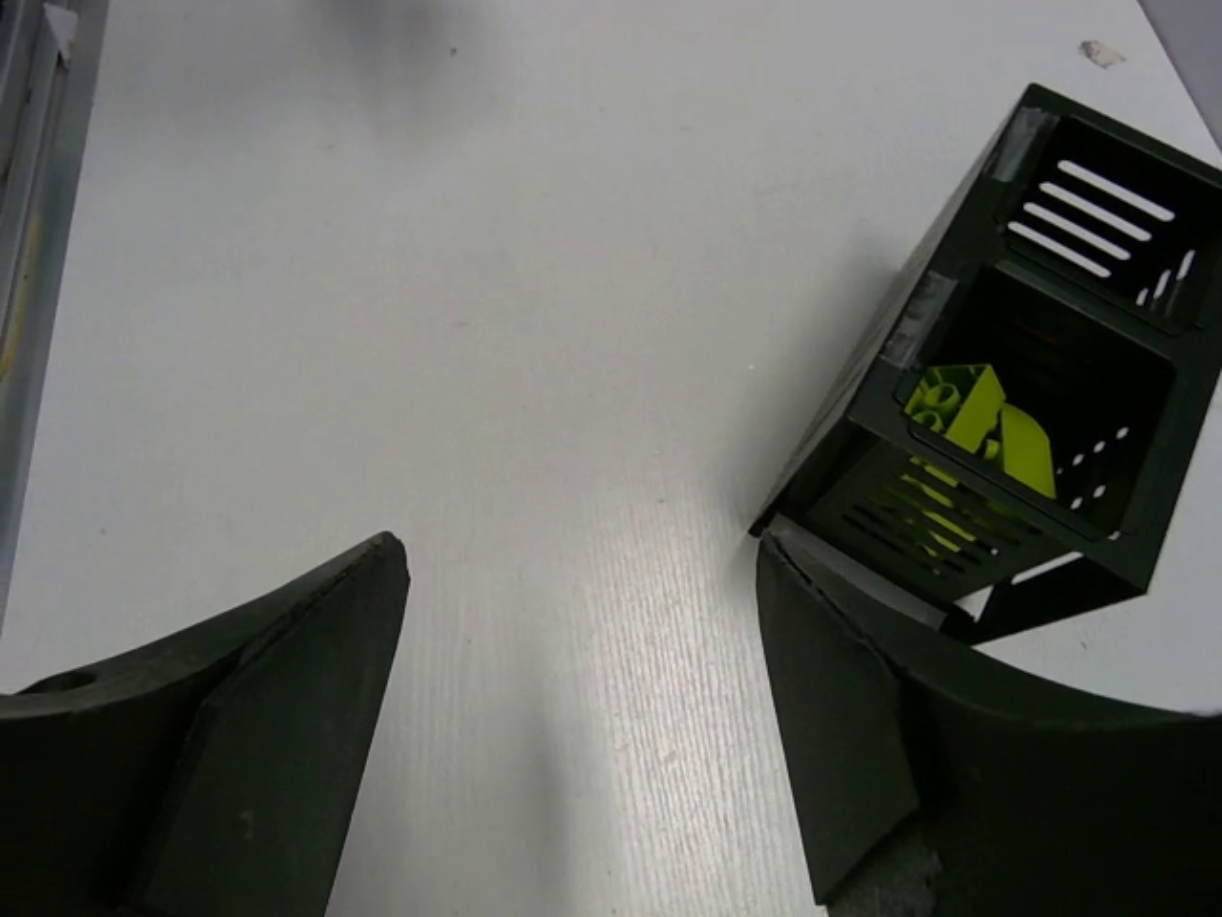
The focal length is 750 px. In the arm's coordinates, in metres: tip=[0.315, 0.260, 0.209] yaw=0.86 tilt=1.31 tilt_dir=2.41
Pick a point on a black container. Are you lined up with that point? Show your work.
Black container: pixel (1066, 272)
Going straight down, the gripper lands at: (549, 688)
Error right in the picture ≈ 0.177 m
Error up in the picture ≈ 0.130 m
Picture right, in the arm's axes = (cos(yaw), sin(yaw)) = (cos(0.86), sin(0.86)) = (0.652, 0.758)
Picture up, in the arm's axes = (-sin(yaw), cos(yaw)) = (-0.758, 0.652)
Move = error right × picture right + error up × picture up = 0.177 × (0.652, 0.758) + 0.130 × (-0.758, 0.652) = (0.017, 0.219) m
Goal = tip + move = (0.315, 0.260) + (0.017, 0.219) = (0.332, 0.479) m
Length of the move = √(0.017² + 0.219²) = 0.220 m
Lined up (within 0.02 m)? 0.220 ≥ 0.02, so no
